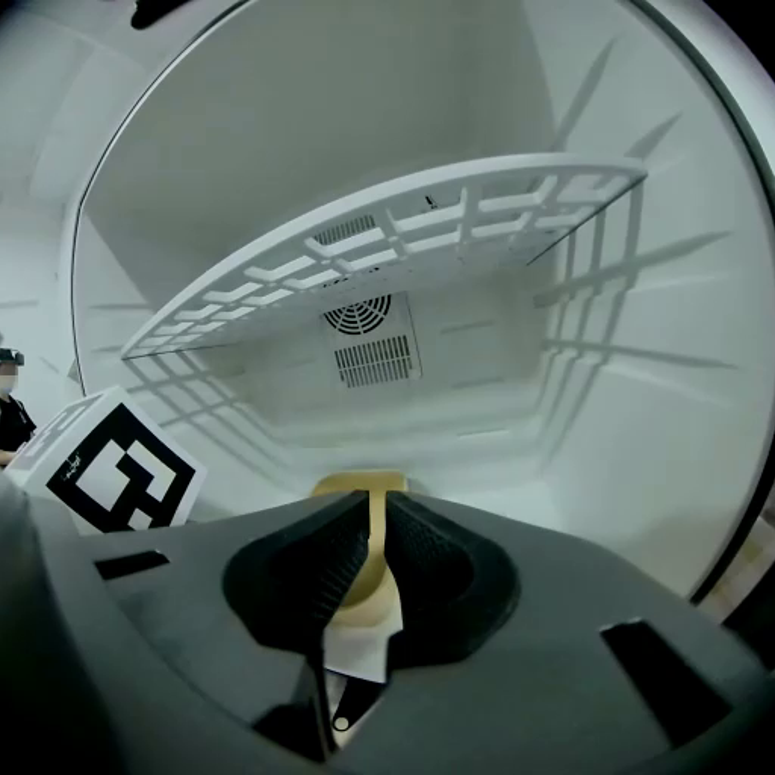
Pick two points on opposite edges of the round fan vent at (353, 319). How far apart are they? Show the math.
Real span ≈ 7.0 cm
Edge pixels: (331, 326), (388, 310)
Apparent span = √((388 − 331)² + (326 − 310)²) = 59 px
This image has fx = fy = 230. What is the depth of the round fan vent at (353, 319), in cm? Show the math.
Depth = focal length × real span ÷ apparent span = 230 × 7.0 ÷ 59 = 27.3 cm
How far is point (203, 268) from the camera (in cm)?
24.2
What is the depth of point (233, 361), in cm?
28.5
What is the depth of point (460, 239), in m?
0.113
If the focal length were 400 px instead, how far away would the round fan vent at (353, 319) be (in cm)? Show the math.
Depth = focal length × real span ÷ apparent span = 400 × 7.0 ÷ 59 = 47.5 cm
